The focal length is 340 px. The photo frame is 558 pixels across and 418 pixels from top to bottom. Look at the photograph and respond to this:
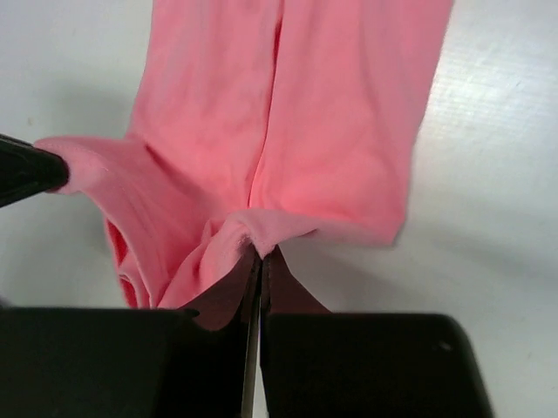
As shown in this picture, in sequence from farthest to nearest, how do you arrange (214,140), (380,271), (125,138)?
1. (125,138)
2. (214,140)
3. (380,271)

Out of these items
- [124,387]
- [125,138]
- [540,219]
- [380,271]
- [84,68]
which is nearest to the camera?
[124,387]

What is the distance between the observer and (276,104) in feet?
0.709

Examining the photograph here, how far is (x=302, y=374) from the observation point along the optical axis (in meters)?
0.030

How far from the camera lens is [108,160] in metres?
0.177

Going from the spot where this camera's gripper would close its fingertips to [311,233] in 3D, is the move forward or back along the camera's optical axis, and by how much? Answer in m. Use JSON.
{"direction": "forward", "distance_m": 0.071}

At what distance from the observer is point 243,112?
0.227 m

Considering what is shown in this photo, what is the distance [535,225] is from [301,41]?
166mm

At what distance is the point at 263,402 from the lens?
7.4 cm

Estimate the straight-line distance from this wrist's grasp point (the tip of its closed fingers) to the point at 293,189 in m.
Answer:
0.078

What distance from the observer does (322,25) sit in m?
0.202

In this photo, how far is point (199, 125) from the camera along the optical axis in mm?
242

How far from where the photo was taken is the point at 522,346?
0.184 metres

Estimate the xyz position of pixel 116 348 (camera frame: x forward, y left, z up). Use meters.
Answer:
(0.032, 0.015, -0.013)

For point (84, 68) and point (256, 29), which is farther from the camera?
point (84, 68)

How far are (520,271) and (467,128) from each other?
0.081 metres

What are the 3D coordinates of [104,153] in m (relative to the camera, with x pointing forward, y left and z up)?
(0.182, 0.094, 0.032)

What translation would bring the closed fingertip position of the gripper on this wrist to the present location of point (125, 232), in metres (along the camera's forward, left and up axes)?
(0.025, 0.072, 0.007)

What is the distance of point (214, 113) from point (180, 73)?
4.1 centimetres

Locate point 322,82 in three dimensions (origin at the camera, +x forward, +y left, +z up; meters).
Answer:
(0.206, -0.026, 0.080)

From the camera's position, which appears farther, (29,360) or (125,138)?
(125,138)

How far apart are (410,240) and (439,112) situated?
7.4 cm

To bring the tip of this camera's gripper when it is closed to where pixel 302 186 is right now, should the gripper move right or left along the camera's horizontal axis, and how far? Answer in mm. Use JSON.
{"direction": "right", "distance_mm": 21}

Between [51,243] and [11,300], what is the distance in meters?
0.111

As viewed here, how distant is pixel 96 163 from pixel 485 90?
203mm

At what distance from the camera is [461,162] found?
0.184m

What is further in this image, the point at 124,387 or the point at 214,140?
the point at 214,140
